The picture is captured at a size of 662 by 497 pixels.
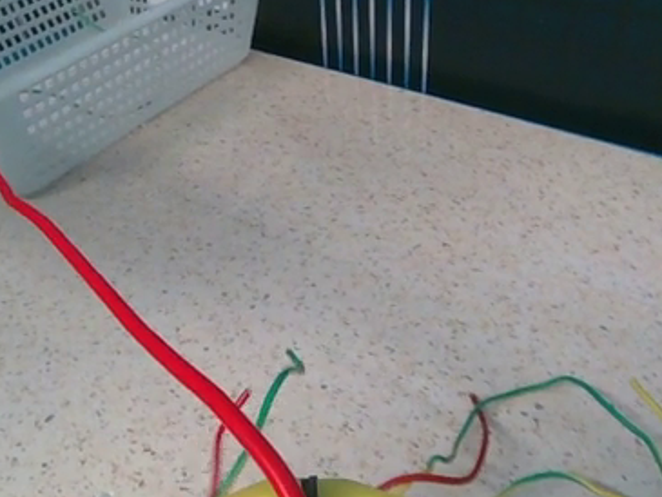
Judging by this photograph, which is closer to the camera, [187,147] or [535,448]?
[535,448]

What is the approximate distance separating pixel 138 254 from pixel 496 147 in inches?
10.86

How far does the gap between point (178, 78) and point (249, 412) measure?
348 millimetres

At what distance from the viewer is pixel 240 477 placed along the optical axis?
13.34 inches

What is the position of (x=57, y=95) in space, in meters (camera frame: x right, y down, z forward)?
(-0.192, -0.108, 0.490)

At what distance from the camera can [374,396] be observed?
0.37 metres

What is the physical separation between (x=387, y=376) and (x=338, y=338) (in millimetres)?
39

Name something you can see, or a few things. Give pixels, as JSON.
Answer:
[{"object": "red cable", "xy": [113, 300]}]

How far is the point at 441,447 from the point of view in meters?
0.35

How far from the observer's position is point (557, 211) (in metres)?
0.48

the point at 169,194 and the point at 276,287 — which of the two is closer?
the point at 276,287

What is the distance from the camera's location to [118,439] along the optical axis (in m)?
0.36

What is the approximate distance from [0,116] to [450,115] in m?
0.34

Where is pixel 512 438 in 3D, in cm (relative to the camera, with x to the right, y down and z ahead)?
(8.8, 9.2, 34.7)

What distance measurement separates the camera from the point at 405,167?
53.3 centimetres

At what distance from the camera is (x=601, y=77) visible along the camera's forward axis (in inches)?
21.25

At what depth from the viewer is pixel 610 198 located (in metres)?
0.49

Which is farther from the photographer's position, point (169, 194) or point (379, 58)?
point (379, 58)
